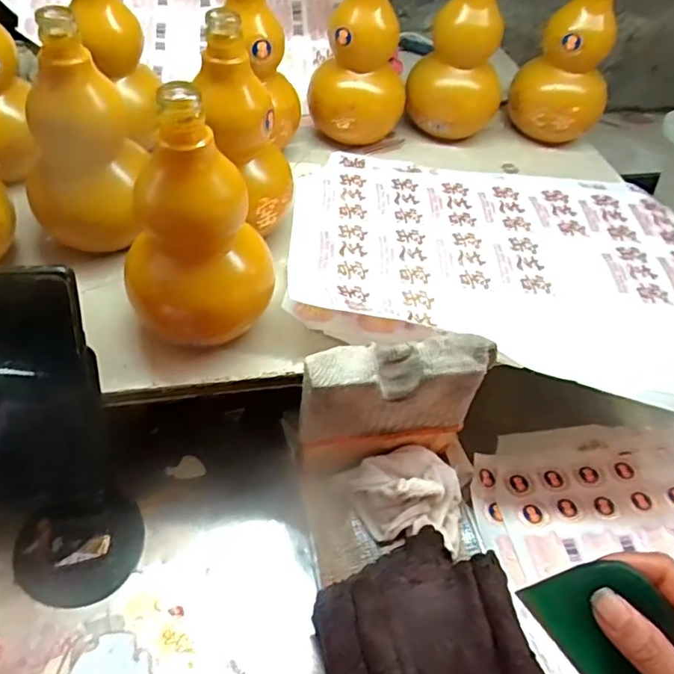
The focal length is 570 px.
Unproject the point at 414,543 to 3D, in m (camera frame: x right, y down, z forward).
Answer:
(0.057, 0.153, 0.430)

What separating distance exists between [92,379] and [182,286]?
0.09 metres

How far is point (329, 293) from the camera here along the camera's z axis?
0.44 metres

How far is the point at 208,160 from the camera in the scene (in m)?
0.33

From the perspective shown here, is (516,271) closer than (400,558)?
No

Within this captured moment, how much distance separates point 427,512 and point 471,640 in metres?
0.09

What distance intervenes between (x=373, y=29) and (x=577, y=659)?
1.695 ft

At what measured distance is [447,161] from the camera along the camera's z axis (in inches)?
23.71

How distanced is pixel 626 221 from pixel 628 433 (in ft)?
0.69

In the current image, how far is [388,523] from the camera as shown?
0.44 metres

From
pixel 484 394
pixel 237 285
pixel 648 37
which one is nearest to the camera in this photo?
pixel 237 285

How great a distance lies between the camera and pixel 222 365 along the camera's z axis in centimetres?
40.5

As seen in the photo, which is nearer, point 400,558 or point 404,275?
point 400,558

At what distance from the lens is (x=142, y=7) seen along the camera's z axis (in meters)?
0.62

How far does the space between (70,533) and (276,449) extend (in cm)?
17.7

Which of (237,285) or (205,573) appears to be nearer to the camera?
(237,285)

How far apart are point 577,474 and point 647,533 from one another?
0.07m

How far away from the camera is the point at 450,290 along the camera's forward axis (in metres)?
0.47

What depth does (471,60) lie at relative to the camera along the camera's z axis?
57.5 cm

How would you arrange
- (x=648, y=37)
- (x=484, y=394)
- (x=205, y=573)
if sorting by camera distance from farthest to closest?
(x=648, y=37), (x=484, y=394), (x=205, y=573)

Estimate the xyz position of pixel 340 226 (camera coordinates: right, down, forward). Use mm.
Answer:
(3, -102, 517)

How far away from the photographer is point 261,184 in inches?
17.82

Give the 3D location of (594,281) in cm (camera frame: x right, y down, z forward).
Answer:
(22.8, -5.0, 50.7)
